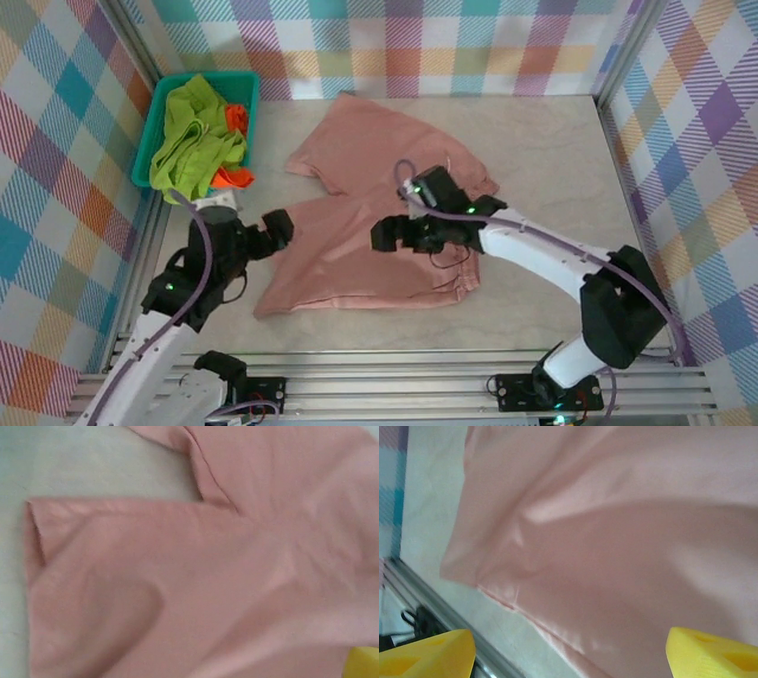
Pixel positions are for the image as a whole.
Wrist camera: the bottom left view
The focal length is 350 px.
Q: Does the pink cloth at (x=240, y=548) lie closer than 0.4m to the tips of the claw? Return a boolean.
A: true
